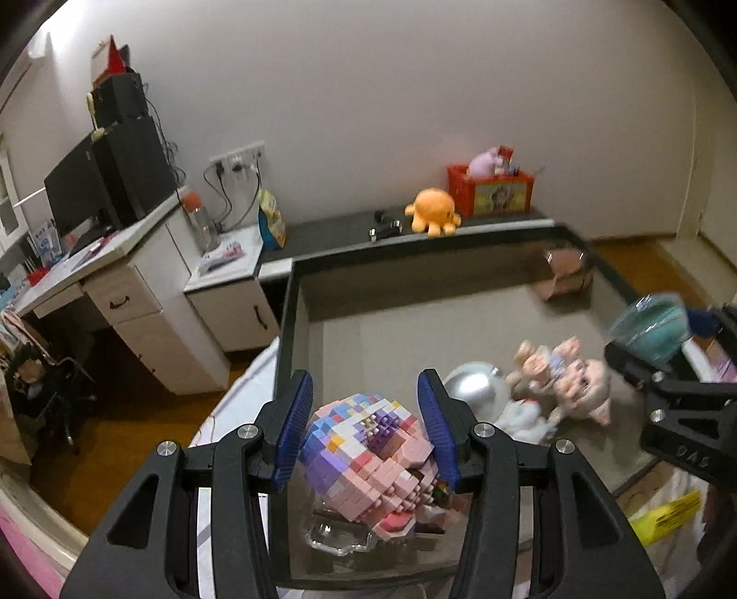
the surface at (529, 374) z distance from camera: 5 inches
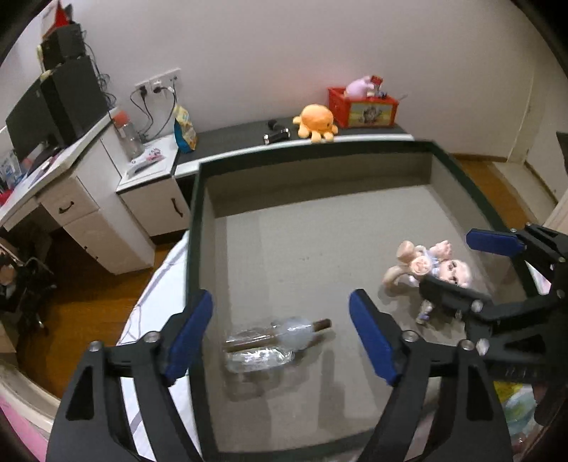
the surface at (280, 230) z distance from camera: 8 inches
